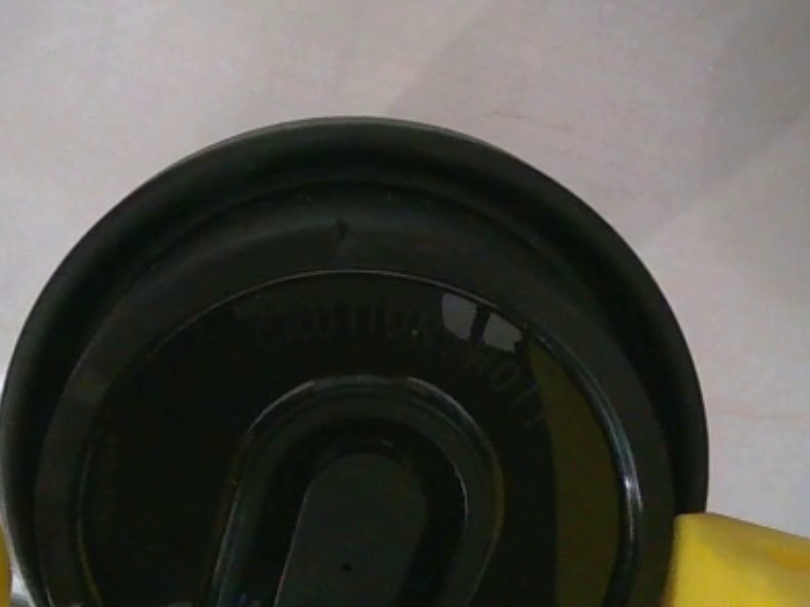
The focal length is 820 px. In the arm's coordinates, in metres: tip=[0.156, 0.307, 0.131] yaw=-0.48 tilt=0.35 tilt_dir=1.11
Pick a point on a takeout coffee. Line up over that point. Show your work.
Takeout coffee: at (339, 426)
Where the gripper would land: (336, 552)
Offset right in the picture ≈ 0.000 m
Offset up in the picture ≈ 0.016 m
Picture right, in the arm's axes = (cos(yaw), sin(yaw)) = (cos(-0.48), sin(-0.48)) = (0.887, -0.462)
Picture up, in the arm's axes = (-sin(yaw), cos(yaw)) = (0.462, 0.887)
Move = offset right × picture right + offset up × picture up = 0.000 × (0.887, -0.462) + 0.016 × (0.462, 0.887) = (0.007, 0.014) m
New position = tip + move = (0.156, 0.307) + (0.007, 0.014) = (0.163, 0.321) m
Distance to move = √(0.007² + 0.014²) = 0.016 m
Already lined up (within 0.02 m)? 0.016 < 0.02, so yes
